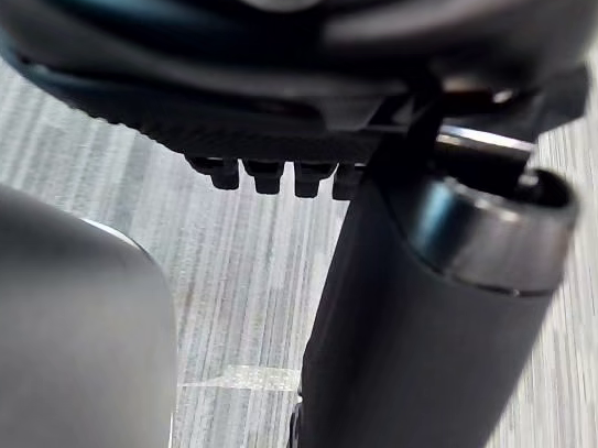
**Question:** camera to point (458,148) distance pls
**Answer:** 4.5cm from the camera.

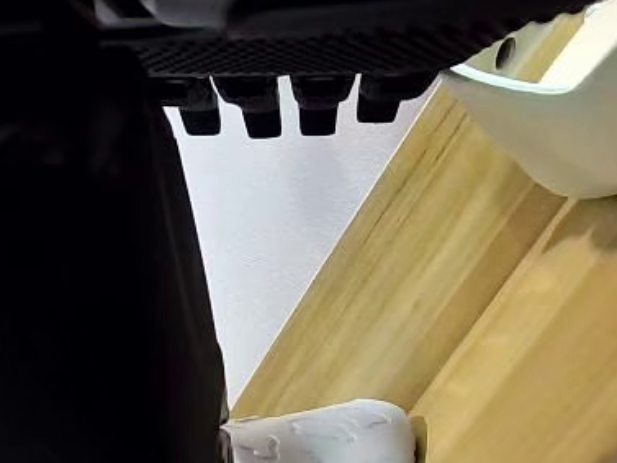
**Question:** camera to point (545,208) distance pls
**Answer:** 17.9cm from the camera.

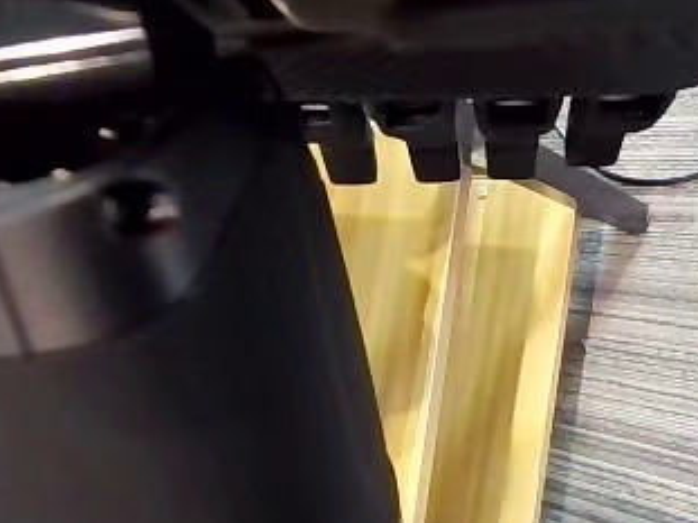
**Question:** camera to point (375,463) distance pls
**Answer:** 7.0cm from the camera.

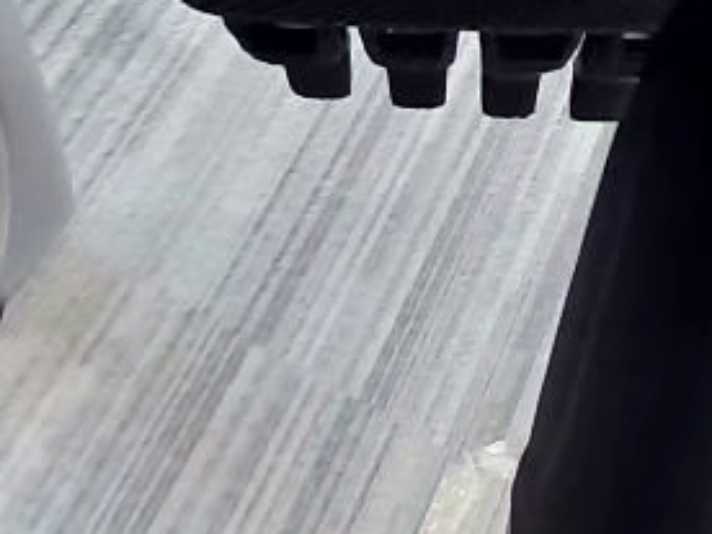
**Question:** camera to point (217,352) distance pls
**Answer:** 56.8cm from the camera.

